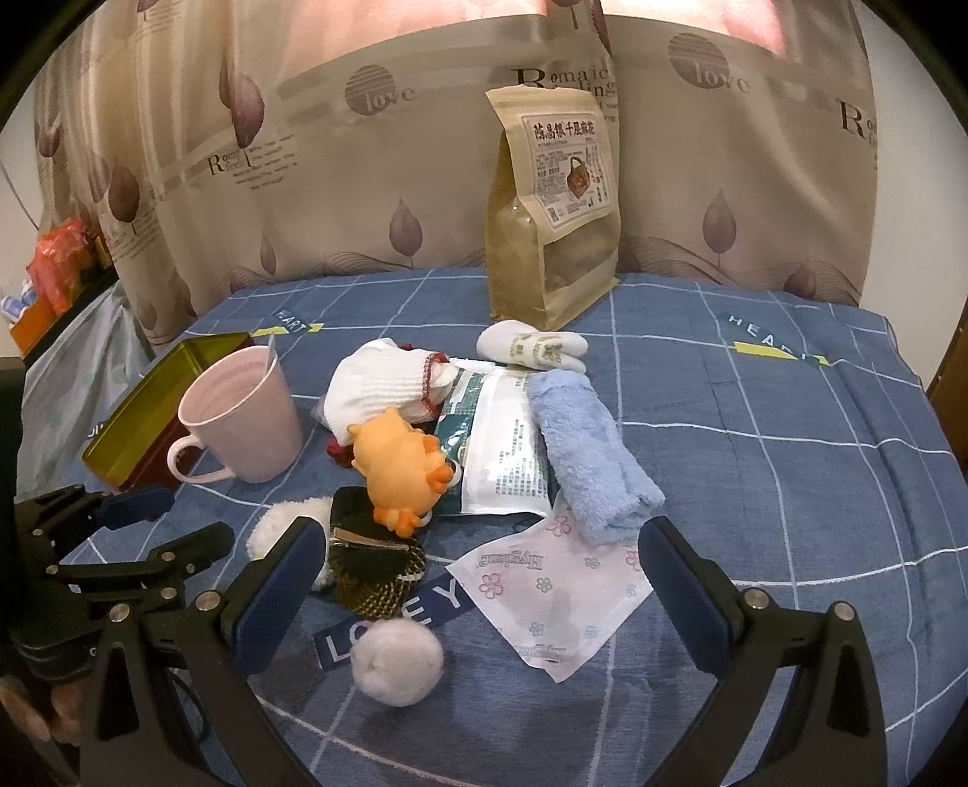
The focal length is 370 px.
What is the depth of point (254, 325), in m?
0.484
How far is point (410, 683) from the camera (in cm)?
12.9
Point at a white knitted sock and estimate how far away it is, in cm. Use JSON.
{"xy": [515, 342], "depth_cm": 26.8}
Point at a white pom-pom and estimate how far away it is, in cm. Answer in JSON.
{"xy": [398, 660], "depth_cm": 13.4}
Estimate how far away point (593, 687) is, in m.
0.138
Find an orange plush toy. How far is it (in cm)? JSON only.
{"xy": [405, 468], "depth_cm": 18.8}
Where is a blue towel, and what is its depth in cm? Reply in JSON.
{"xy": [610, 493], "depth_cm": 16.7}
